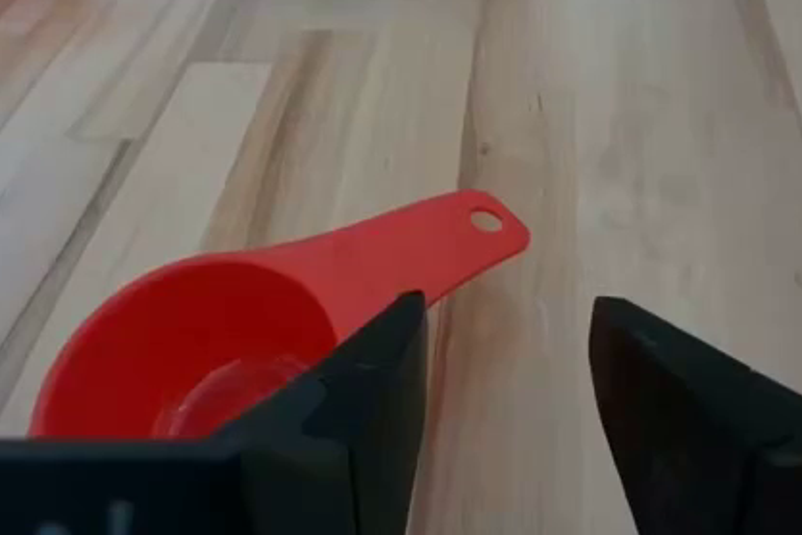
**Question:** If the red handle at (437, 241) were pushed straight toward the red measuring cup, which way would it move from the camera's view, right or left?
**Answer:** Left

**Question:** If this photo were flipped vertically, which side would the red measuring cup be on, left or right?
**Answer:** Left

